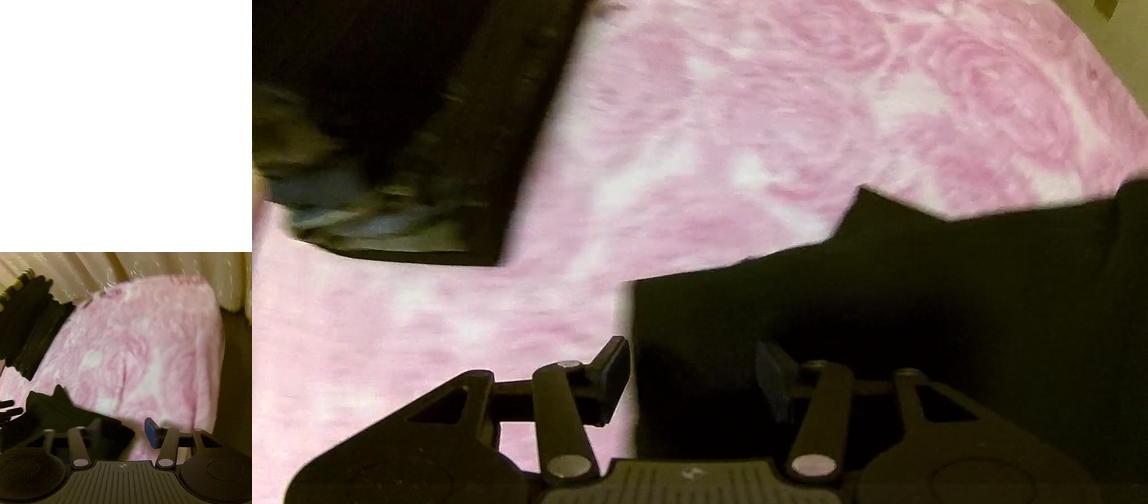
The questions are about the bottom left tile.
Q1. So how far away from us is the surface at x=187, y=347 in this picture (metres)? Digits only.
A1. 0.213

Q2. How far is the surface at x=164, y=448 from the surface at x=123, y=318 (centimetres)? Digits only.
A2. 30.5

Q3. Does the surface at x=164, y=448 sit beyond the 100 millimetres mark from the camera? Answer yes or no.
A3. No

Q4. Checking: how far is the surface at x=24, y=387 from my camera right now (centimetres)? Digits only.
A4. 40.2

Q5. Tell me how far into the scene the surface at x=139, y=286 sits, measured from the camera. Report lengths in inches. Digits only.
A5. 14.6

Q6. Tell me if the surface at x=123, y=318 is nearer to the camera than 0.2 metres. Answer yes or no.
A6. No

